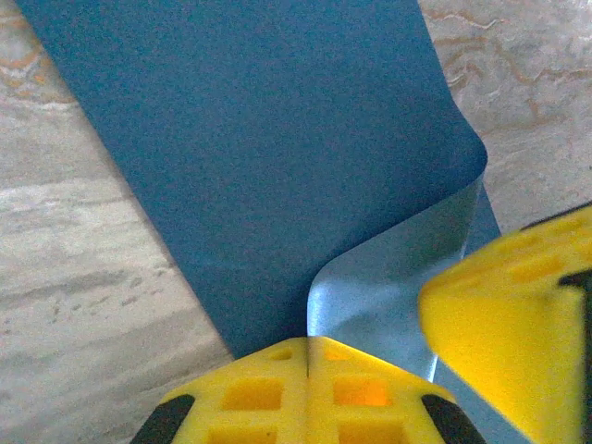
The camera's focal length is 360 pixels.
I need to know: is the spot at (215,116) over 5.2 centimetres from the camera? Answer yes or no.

yes

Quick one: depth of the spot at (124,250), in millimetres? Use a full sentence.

From where the picture was taken, the spot at (124,250) is about 76 millimetres away.

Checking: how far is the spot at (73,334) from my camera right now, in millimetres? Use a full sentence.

From the lens, the spot at (73,334) is about 72 millimetres away.

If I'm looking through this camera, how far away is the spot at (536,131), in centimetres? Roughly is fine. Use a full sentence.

The camera is separated from the spot at (536,131) by 13 centimetres.

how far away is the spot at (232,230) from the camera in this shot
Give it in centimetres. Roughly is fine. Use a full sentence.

The spot at (232,230) is at a depth of 8 centimetres.

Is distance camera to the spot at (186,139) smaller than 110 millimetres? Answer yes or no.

yes

